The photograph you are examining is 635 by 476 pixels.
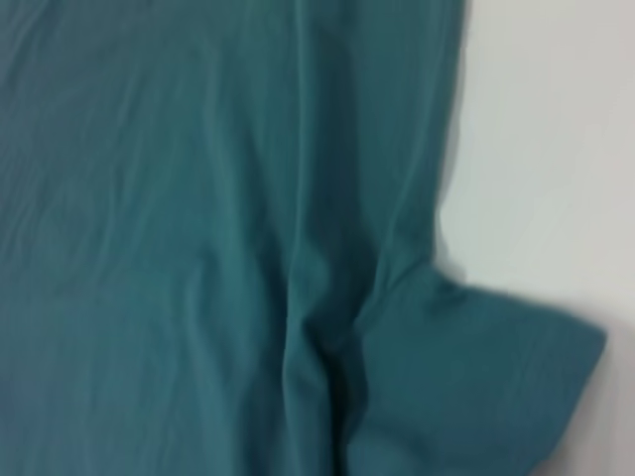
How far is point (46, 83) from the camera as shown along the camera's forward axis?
0.49 meters

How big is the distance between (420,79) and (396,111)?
0.73 inches

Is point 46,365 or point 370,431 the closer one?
point 370,431

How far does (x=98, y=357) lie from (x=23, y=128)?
0.788 feet

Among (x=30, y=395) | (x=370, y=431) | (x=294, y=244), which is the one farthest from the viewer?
(x=30, y=395)

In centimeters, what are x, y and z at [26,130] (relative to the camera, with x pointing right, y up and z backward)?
(-23.7, 8.8, -48.4)

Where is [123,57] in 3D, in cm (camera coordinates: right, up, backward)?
(-14.7, 13.5, -44.5)

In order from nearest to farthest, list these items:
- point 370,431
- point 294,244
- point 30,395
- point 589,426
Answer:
point 589,426, point 370,431, point 294,244, point 30,395

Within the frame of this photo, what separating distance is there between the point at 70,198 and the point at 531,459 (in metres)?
0.34

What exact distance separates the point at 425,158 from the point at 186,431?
6.85 inches

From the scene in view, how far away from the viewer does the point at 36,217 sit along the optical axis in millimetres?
431

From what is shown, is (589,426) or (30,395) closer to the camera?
(589,426)

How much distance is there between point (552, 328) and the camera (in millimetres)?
218

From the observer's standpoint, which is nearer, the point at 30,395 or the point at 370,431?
the point at 370,431

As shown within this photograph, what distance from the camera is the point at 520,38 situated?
27.0 centimetres

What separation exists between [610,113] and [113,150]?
309 mm

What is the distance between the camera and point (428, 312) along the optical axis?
0.808 ft

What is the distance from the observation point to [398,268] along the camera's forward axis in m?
0.26

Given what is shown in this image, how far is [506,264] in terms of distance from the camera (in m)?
0.24

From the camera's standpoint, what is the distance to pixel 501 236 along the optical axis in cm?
24.4

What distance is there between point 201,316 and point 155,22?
24.1 centimetres

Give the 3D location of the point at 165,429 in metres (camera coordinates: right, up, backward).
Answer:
(-0.079, -0.095, -0.301)

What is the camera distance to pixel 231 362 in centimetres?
28.8
